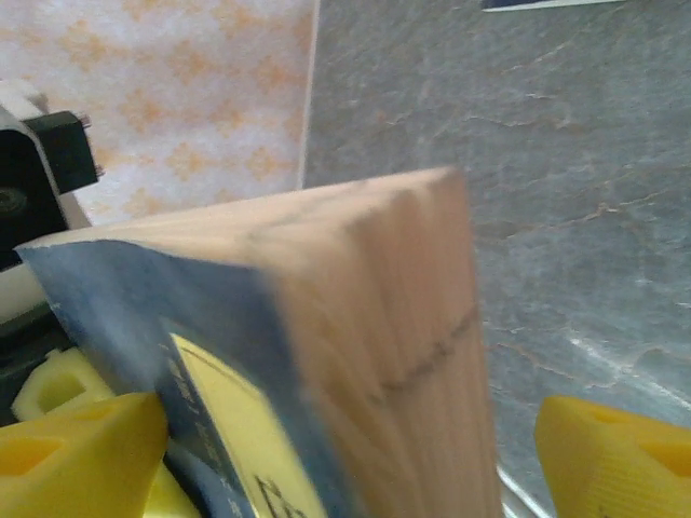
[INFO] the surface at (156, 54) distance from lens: 570 millimeters
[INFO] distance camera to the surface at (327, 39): 557 millimeters
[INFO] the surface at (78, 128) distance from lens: 121 millimeters
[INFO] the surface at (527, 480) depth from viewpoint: 349 millimeters
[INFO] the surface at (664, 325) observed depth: 255 millimeters
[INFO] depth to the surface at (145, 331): 76 millimeters
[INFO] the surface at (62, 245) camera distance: 88 millimeters
